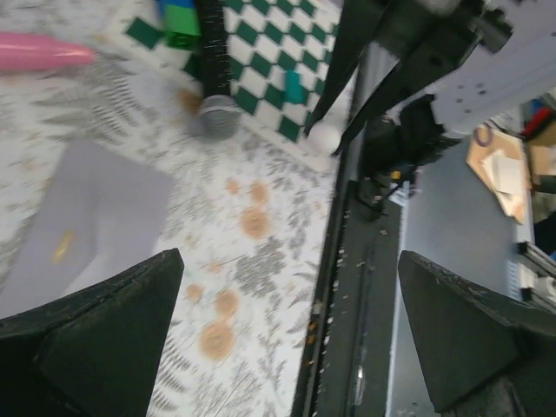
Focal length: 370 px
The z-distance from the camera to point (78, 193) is thirty-seven centimetres.
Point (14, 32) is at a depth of thirty-eight centimetres.
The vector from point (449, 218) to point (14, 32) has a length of seventy-one centimetres.
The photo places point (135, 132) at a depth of forty-two centimetres.
